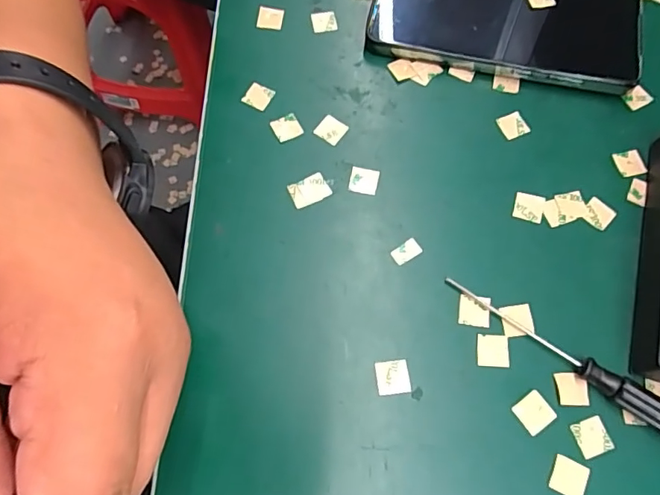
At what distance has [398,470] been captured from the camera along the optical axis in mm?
231

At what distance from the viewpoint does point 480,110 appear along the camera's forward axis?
0.981 ft

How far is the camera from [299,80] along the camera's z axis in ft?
1.021

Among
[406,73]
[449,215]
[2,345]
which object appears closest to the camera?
[2,345]

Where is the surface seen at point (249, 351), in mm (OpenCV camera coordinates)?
(-40, 51, 250)

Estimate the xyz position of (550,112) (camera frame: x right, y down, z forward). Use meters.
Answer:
(0.130, -0.080, 0.296)

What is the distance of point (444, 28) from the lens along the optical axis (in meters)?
0.302

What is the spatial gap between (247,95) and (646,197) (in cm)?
23.6

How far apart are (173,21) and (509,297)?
0.760m

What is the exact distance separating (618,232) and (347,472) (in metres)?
0.190

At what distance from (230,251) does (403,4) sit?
188 millimetres

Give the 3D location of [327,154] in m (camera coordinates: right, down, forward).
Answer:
(-0.001, -0.053, 0.286)

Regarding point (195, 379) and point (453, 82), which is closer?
point (195, 379)

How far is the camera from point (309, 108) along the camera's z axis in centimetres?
29.8

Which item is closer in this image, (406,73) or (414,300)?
(414,300)

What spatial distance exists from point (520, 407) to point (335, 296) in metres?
0.103

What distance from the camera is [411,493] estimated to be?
0.747 ft

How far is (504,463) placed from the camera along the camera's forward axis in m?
0.233

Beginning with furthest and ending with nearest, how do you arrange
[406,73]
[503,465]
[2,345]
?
[406,73], [503,465], [2,345]

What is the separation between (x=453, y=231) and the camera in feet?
0.893

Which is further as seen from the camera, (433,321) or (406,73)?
(406,73)

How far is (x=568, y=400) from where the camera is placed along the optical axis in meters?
0.241

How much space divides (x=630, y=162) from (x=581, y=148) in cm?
2.9
